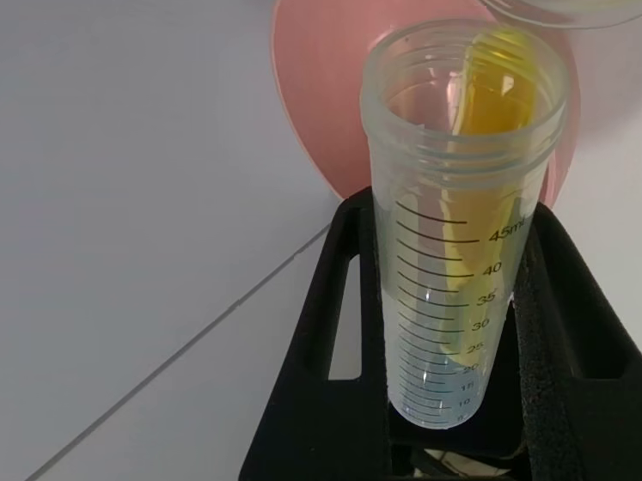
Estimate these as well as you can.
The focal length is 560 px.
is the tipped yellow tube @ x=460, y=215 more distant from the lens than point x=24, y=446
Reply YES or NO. NO
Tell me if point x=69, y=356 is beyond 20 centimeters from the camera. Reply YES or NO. YES
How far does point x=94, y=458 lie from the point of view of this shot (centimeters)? 37.5 centimeters
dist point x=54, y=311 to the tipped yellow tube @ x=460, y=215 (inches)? 10.9 inches
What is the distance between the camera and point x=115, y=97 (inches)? 11.4 inches
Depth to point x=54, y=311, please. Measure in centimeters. 31.4 centimeters
